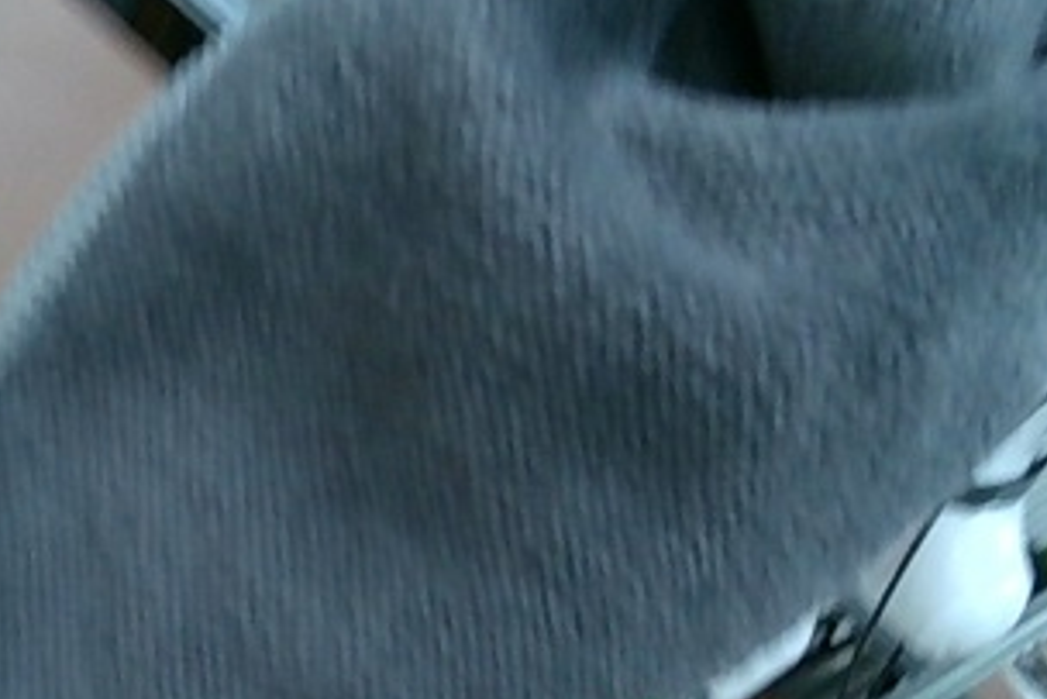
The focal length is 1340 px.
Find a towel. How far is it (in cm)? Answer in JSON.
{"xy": [604, 249], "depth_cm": 15.0}
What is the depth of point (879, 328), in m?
0.156
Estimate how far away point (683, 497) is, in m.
0.160
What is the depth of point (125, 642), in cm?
16.8
